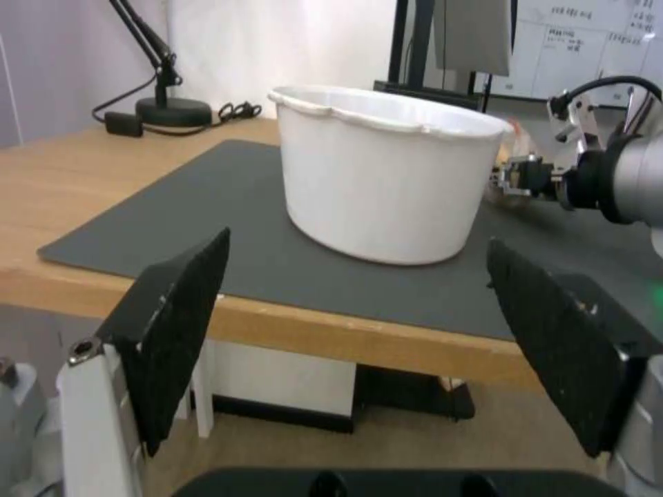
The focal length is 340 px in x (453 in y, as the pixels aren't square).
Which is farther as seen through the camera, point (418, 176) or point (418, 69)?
point (418, 69)

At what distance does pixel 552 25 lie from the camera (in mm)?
2529

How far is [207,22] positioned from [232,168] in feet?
1.58

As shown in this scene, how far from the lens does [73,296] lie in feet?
0.84

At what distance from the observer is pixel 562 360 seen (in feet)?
0.29

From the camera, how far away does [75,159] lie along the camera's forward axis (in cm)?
44.4

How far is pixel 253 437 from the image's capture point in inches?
43.75

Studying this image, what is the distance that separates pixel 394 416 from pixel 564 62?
2.62 m

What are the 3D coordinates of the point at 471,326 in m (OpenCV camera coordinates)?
(0.105, 0.043, 0.249)

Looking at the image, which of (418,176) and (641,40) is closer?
(418,176)

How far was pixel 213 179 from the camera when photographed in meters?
0.43

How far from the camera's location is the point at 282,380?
1.13m

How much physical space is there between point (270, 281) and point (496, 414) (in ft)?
4.26

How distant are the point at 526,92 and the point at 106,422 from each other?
321.0 centimetres

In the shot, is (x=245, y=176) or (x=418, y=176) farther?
(x=245, y=176)

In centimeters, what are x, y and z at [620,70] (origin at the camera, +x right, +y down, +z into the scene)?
(224.9, -104.4, 256.5)

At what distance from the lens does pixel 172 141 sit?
0.57 meters

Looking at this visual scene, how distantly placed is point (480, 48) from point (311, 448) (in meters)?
1.66

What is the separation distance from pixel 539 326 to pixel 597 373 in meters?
0.02

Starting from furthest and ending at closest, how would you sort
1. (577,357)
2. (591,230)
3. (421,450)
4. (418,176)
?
(421,450), (591,230), (418,176), (577,357)

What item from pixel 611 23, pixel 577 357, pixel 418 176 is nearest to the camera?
pixel 577 357

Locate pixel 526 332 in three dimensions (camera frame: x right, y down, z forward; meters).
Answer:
(0.060, 0.019, 0.103)

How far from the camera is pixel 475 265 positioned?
322mm
